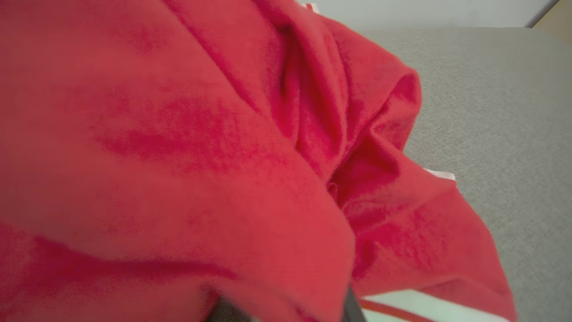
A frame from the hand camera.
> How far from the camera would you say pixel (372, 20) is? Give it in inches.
15.0 inches
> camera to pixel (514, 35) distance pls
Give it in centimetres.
27.9 centimetres
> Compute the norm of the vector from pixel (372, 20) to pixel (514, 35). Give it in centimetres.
21.3 centimetres
